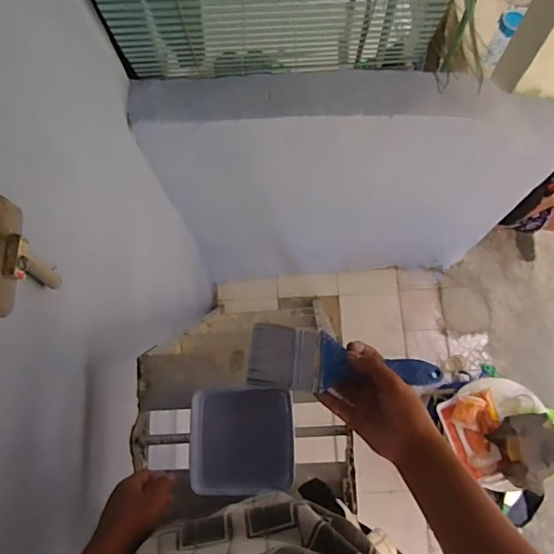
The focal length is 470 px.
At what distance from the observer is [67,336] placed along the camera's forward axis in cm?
74.3

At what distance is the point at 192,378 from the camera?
768mm

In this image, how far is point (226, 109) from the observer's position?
3.590 ft

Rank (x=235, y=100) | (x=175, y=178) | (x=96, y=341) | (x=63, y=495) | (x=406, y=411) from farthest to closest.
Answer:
(x=175, y=178) → (x=235, y=100) → (x=96, y=341) → (x=63, y=495) → (x=406, y=411)

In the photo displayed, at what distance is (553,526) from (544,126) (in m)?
1.599

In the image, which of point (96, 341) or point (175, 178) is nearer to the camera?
point (96, 341)

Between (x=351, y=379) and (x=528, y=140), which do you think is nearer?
(x=351, y=379)

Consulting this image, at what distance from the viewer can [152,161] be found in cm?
115.6

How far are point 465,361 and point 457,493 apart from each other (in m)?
1.696

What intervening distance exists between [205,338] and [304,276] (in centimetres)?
99.4

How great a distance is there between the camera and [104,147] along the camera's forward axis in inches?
37.19

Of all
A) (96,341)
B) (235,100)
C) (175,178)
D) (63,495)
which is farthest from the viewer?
(175,178)

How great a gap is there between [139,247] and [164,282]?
19.2cm

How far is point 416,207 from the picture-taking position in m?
1.628

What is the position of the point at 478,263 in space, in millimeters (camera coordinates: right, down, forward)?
(916, -63, 2160)

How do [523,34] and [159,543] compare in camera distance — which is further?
[523,34]

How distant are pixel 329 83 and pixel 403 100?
0.180 metres

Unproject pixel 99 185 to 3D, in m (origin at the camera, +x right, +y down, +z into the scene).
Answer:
(-0.347, -0.179, 0.929)

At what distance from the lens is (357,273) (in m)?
2.088

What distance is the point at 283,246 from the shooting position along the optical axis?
1.859 m

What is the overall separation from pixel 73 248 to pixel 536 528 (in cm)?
201.2

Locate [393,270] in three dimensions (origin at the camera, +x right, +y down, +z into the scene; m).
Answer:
(0.515, -0.030, 2.086)

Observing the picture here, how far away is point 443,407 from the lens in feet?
5.361
